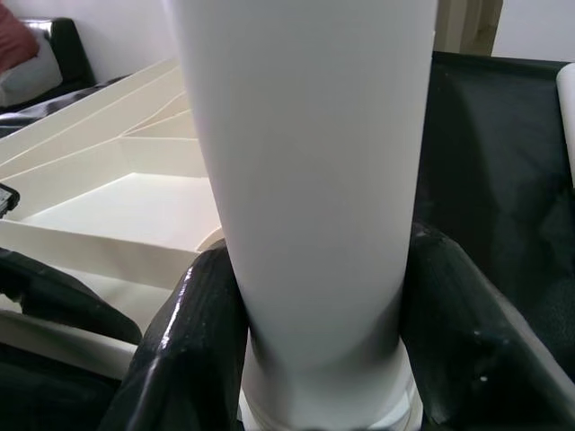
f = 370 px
Question: Order the surface at (553, 329) and the leg at (305, 180) by distance to the camera: which is closest?
(a) the leg at (305, 180) (b) the surface at (553, 329)
Answer: (a) the leg at (305, 180)

Question: If I'm looking through this camera, how far away is the surface at (391, 224)?
(a) 6.1 cm (b) 13.3 cm
Answer: (a) 6.1 cm

Question: How far does the camera sit from the surface at (377, 305)?
(a) 6.7 cm (b) 1.6 cm (c) 3.2 cm
Answer: (a) 6.7 cm

Question: Let me know the depth of the surface at (244, 336).
(a) 27.2 cm (b) 7.3 cm (c) 14.1 cm
Answer: (b) 7.3 cm

Question: What depth does the camera see the surface at (297, 367) at?
(a) 4.5 cm (b) 7.3 cm
Answer: (b) 7.3 cm

